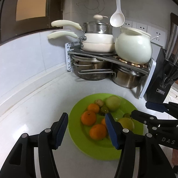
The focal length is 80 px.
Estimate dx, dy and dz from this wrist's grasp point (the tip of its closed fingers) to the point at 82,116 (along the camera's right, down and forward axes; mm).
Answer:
(-12, 31, 80)

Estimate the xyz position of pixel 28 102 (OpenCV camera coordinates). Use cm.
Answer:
(-24.3, 5.1, 27.5)

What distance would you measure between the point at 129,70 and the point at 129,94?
10.4cm

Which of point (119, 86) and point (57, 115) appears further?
point (119, 86)

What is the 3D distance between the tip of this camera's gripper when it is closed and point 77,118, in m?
0.11

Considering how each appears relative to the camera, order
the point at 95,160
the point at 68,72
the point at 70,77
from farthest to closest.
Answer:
1. the point at 68,72
2. the point at 70,77
3. the point at 95,160

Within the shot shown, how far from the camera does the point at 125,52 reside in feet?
0.82

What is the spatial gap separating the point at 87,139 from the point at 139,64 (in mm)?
298

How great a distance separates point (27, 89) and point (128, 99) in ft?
1.42

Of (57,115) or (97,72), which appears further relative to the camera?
(97,72)

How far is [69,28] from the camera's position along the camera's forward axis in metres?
0.39

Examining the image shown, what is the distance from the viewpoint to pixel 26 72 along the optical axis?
282mm

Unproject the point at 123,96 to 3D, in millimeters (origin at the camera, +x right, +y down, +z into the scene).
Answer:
(142, 31, 325)

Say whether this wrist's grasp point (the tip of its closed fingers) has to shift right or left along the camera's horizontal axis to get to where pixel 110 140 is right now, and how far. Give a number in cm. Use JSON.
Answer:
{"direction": "right", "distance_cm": 6.0}

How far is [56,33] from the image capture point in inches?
10.98

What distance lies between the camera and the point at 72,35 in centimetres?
30.8

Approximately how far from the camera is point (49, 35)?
0.27 meters

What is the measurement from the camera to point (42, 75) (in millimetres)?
353

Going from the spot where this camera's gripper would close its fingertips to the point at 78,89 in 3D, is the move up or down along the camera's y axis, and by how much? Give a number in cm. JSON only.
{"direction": "up", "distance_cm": 3.9}

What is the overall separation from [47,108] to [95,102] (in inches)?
6.58

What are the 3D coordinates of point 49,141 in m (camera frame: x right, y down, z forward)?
(-0.037, 0.049, 0.061)

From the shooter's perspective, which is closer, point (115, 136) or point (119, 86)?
point (115, 136)

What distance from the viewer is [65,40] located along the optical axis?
382mm

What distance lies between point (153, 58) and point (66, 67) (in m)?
0.44

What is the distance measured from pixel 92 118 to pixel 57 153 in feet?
0.42

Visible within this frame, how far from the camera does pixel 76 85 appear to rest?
1.232 ft

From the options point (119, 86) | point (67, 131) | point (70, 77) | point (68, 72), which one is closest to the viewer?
point (67, 131)
